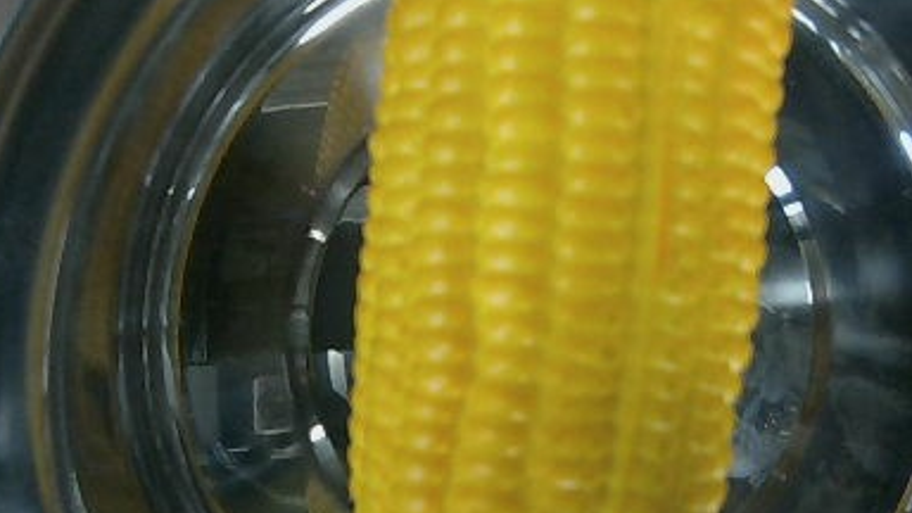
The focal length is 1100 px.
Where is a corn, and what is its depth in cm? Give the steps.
Position in the image: (590, 34)
Edge pixels: (362, 262), (755, 309)
Size in pixels = √((755 − 362)² + (309 − 262)²) = 396 px
Actual size ≈ 5.0 cm
Depth = focal length × actual size / size in pixels = 1100 × 5.0 / 396 = 13.9 cm
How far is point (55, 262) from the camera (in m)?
0.185
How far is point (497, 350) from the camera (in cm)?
13.1
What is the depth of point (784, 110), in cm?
26.4
